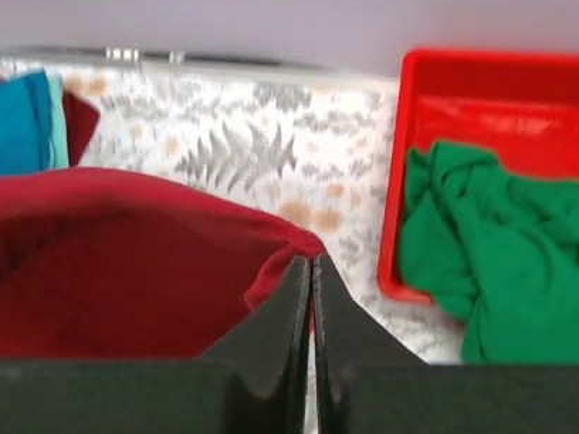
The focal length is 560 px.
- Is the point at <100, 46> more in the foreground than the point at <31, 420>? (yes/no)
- No.
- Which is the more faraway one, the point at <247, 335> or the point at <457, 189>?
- The point at <457, 189>.
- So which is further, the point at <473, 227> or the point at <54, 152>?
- The point at <54, 152>.
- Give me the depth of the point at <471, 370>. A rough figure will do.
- About 34mm.
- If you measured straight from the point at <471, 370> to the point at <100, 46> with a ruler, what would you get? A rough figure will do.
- About 859mm.
